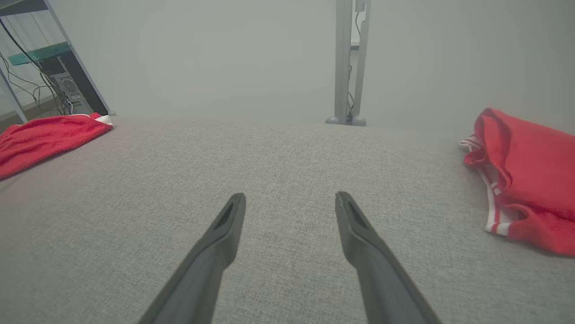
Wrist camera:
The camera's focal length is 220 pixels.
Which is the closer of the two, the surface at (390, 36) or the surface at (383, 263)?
the surface at (383, 263)

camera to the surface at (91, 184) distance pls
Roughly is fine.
26 centimeters

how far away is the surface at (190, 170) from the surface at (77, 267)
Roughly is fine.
13 centimeters

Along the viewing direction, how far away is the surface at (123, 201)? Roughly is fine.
23 centimeters

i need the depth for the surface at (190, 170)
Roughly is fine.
26 centimeters

